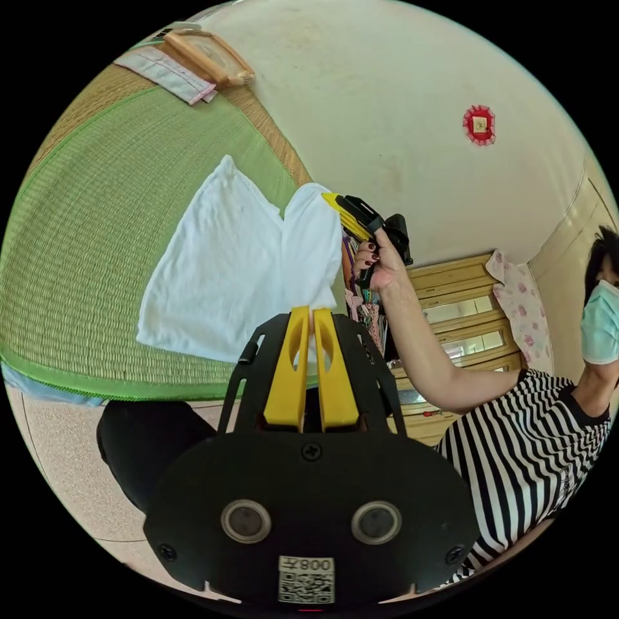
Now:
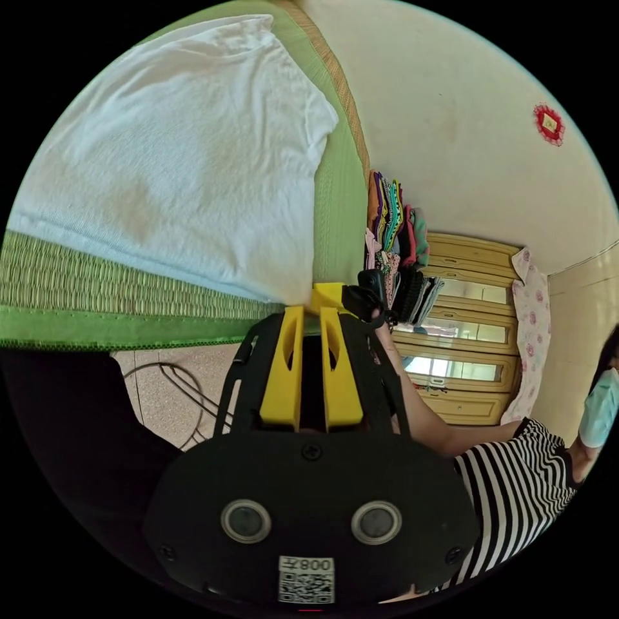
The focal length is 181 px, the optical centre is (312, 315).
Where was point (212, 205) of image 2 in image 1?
[245, 323]
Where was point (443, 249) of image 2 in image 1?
[420, 282]
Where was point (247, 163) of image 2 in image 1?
[255, 292]
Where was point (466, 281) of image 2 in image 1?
[449, 304]
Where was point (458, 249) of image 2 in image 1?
[433, 278]
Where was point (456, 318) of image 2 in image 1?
[449, 340]
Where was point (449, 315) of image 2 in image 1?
[442, 339]
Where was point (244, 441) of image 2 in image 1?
on the gripper
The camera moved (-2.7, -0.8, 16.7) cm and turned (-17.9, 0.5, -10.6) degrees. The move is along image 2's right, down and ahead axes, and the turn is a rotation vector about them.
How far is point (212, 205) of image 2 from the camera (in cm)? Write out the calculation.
In image 1: (245, 323)
Lens distortion: too large to triangulate
Estimated depth ≈ 12.1 cm
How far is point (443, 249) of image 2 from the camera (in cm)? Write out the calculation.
In image 1: (420, 282)
Lens distortion: too large to triangulate
Estimated depth ≈ 142.5 cm
